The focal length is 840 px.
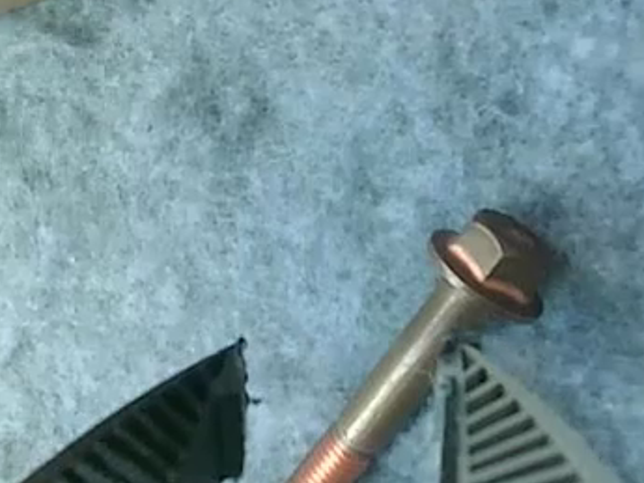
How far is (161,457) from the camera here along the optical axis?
0.10 metres

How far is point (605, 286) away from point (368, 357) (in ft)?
0.14

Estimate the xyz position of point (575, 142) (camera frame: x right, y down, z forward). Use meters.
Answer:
(0.039, -0.015, 0.133)

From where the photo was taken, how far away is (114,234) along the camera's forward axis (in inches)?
6.48

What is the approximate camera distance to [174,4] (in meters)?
0.15

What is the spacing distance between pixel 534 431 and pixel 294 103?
0.229 feet

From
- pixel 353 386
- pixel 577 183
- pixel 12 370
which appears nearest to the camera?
pixel 577 183

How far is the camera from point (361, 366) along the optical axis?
153mm

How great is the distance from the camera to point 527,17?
131 mm

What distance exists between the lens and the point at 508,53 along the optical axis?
13.3cm

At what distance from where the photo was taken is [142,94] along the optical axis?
0.511ft

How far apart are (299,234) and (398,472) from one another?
0.154ft

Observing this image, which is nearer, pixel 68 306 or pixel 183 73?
pixel 183 73

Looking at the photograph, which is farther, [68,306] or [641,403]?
[68,306]

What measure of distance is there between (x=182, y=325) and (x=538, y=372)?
67 mm

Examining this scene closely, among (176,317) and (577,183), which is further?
(176,317)

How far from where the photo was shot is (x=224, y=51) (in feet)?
0.49

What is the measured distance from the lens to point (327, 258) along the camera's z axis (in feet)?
0.49

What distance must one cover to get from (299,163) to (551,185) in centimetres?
4.3

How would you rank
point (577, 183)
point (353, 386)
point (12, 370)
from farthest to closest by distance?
point (12, 370), point (353, 386), point (577, 183)

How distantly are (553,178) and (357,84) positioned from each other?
0.04 metres

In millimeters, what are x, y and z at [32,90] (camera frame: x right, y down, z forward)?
(-57, -30, 164)

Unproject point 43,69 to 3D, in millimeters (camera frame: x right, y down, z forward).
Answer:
(-54, -34, 162)
